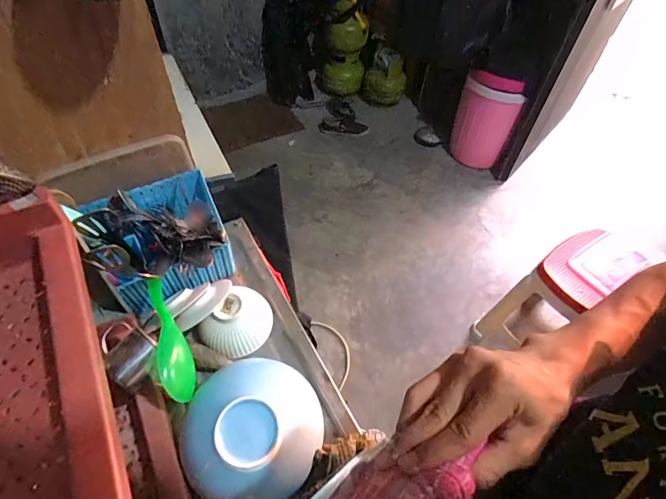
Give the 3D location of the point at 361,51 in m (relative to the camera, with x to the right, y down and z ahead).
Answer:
(0.126, -0.877, 1.743)

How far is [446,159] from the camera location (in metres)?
2.07

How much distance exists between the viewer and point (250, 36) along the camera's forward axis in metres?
1.69

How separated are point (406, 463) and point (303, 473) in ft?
0.88

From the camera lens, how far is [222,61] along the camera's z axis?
170.2 centimetres

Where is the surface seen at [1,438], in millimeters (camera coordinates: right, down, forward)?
(-258, 147, 306)

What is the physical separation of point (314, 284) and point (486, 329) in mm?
661

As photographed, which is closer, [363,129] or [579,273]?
[579,273]

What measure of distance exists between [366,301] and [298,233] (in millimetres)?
385

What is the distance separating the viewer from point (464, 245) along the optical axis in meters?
1.75

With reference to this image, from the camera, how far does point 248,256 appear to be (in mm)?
666

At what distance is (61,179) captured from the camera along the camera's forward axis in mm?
493

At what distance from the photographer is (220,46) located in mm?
1651

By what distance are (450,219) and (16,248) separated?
1684 millimetres

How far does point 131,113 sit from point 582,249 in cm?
123.3

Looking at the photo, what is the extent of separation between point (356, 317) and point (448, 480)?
49.48 inches

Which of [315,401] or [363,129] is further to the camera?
[363,129]

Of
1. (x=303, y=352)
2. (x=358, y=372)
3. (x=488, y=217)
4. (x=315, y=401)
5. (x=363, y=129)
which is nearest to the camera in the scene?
(x=315, y=401)

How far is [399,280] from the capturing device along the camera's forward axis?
1627 millimetres

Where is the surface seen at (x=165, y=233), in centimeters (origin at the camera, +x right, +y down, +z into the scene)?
(-22.5, -2.1, 52.7)

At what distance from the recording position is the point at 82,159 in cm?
49.4

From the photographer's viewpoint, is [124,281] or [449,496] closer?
[449,496]

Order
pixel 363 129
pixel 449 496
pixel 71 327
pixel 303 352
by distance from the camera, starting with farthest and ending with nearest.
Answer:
1. pixel 363 129
2. pixel 303 352
3. pixel 71 327
4. pixel 449 496
